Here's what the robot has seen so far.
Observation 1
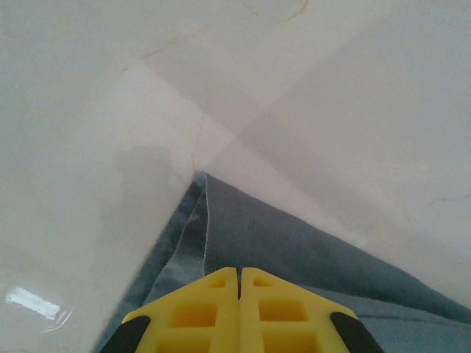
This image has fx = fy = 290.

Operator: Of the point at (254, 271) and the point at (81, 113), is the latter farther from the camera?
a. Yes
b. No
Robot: a. Yes
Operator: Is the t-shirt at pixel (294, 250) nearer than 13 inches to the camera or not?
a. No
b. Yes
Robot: b. Yes
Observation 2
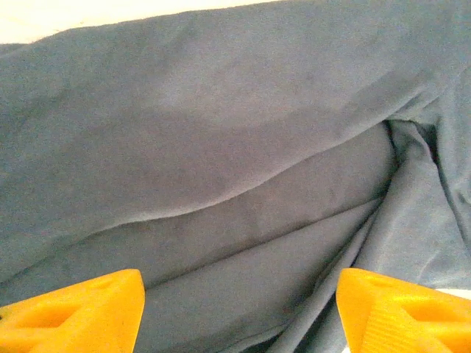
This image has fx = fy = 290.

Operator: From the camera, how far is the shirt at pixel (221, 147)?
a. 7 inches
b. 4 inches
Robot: a. 7 inches
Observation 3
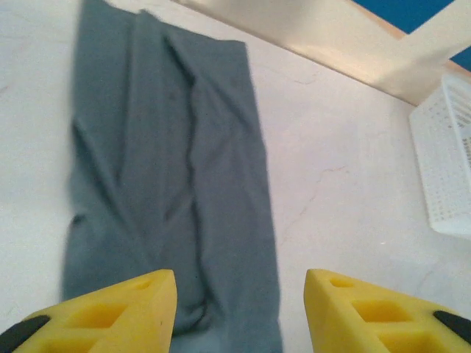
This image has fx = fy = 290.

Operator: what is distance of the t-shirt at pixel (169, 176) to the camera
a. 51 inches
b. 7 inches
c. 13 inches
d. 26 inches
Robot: c. 13 inches
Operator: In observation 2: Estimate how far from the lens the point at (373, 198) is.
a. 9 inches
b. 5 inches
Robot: a. 9 inches
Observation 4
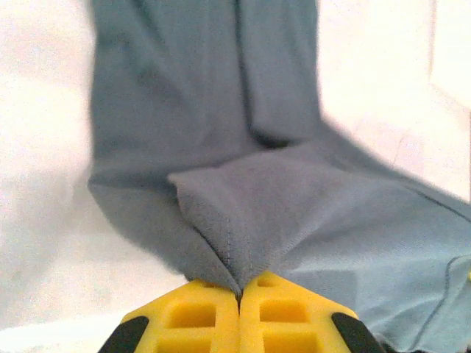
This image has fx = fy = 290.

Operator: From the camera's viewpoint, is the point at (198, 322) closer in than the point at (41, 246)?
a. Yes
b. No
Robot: a. Yes
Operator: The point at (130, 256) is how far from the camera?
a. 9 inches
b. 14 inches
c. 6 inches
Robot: a. 9 inches
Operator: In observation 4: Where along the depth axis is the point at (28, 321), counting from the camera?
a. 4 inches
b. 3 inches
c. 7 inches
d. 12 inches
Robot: c. 7 inches
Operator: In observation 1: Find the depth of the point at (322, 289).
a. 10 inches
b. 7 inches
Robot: b. 7 inches
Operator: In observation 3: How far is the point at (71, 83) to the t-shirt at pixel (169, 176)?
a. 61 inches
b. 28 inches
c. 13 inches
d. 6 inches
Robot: d. 6 inches
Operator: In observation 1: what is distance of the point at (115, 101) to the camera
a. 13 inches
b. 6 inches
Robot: b. 6 inches
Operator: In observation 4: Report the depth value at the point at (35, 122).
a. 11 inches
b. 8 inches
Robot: b. 8 inches
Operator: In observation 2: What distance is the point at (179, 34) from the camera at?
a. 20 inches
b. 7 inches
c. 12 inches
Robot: b. 7 inches
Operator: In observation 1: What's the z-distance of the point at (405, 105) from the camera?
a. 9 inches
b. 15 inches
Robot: a. 9 inches
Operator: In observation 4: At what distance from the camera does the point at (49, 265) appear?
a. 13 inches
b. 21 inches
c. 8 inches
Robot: c. 8 inches
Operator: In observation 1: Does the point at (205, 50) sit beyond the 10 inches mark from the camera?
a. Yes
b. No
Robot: b. No
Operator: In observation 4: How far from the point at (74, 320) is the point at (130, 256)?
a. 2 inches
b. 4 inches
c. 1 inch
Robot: a. 2 inches
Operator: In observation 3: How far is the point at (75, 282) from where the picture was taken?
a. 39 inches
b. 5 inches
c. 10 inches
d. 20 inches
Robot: c. 10 inches
